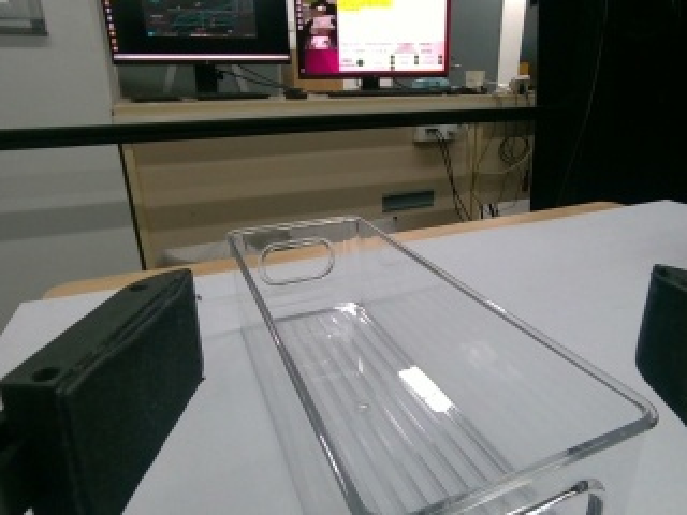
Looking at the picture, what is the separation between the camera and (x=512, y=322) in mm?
192

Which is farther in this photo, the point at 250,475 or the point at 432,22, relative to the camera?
the point at 432,22

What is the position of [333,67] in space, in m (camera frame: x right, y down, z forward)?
(-0.035, -0.730, 1.788)

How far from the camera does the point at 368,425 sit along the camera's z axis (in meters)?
0.245

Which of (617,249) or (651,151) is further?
(651,151)

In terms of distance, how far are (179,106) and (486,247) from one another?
1.115 metres

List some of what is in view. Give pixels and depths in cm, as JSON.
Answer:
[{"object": "empty bin", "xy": [398, 387], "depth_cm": 27.3}]

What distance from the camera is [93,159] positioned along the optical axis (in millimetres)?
1280

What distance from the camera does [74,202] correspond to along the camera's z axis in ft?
4.242

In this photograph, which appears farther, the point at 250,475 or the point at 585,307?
the point at 585,307

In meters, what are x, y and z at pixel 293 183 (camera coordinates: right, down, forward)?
(-0.162, -0.241, 1.528)

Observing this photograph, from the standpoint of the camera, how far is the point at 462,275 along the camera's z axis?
16.92 inches

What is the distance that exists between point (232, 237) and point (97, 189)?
116.8cm

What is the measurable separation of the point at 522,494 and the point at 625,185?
1.670 meters

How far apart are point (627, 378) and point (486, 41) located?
3853 millimetres

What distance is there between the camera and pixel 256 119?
44.01 inches

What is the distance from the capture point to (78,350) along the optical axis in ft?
0.214

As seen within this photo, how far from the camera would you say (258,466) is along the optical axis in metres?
0.229
